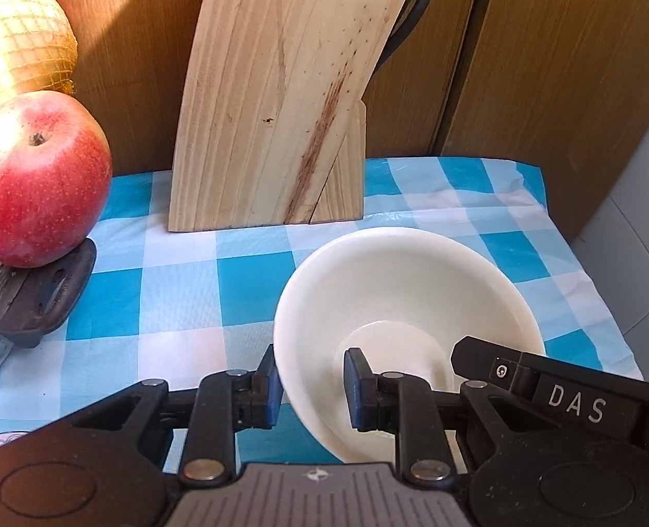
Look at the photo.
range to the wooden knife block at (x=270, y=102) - 223 mm.
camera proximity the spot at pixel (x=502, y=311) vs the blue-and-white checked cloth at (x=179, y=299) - The spot at pixel (x=502, y=311).
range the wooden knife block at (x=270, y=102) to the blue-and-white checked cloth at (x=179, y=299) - 144 mm.
